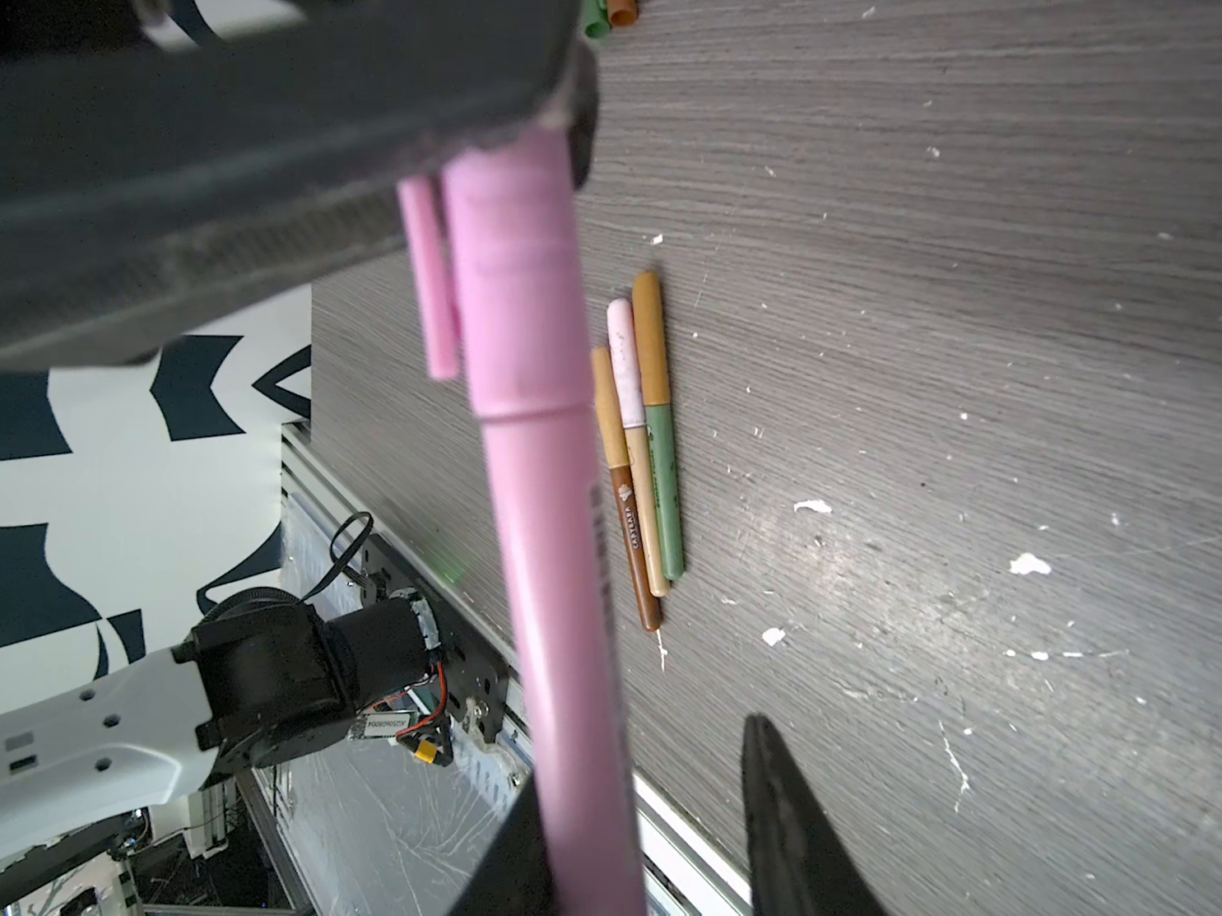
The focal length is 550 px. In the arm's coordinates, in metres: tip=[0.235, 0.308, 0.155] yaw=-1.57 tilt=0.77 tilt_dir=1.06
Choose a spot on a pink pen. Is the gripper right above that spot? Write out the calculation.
Pink pen: at (518, 304)
Where the gripper would land: (930, 540)
Gap right in the picture: about 0.010 m, ignoring height (the point only appears left of the landing spot because of the viewpoint)
Gap up in the picture: about 0.066 m
Picture right, in the arm's axes = (cos(yaw), sin(yaw)) = (cos(-1.57), sin(-1.57)) = (0.001, -1.000)
Picture up, in the arm's axes = (-sin(yaw), cos(yaw)) = (1.000, 0.001)
Move = gap right * picture right + gap up * picture up = 0.010 * (0.001, -1.000) + 0.066 * (1.000, 0.001) = (0.066, -0.010) m
Target = tip + move = (0.235, 0.308) + (0.066, -0.010) = (0.301, 0.298) m
Length of the move = sqrt(0.066^2 + (-0.010)^2) = 0.067 m
Lined up (within 0.02 m)? 0.067 >= 0.02, so no
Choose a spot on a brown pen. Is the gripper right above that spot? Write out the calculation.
Brown pen: at (650, 619)
Where the gripper would land: (930, 540)
Gap right in the picture: about -0.129 m
Gap up in the picture: about -0.063 m
Picture right, in the arm's axes = (cos(yaw), sin(yaw)) = (cos(-1.57), sin(-1.57)) = (0.001, -1.000)
Picture up, in the arm's axes = (-sin(yaw), cos(yaw)) = (1.000, 0.001)
Move = gap right * picture right + gap up * picture up = -0.129 * (0.001, -1.000) + (-0.063) * (1.000, 0.001) = (-0.063, 0.129) m
Target = tip + move = (0.235, 0.308) + (-0.063, 0.129) = (0.172, 0.437) m
Length of the move = sqrt((-0.063)^2 + 0.129^2) = 0.144 m
Lined up (within 0.02 m)? 0.144 >= 0.02, so no
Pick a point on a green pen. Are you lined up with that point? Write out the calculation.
Green pen: at (645, 293)
Where the gripper would land: (930, 540)
Gap right in the picture: about -0.126 m
Gap up in the picture: about 0.089 m
Picture right, in the arm's axes = (cos(yaw), sin(yaw)) = (cos(-1.57), sin(-1.57)) = (0.001, -1.000)
Picture up, in the arm's axes = (-sin(yaw), cos(yaw)) = (1.000, 0.001)
Move = gap right * picture right + gap up * picture up = -0.126 * (0.001, -1.000) + 0.089 * (1.000, 0.001) = (0.089, 0.126) m
Target = tip + move = (0.235, 0.308) + (0.089, 0.126) = (0.324, 0.434) m
Length of the move = sqrt(0.089^2 + 0.126^2) = 0.154 m
Lined up (within 0.02 m)? 0.154 >= 0.02, so no
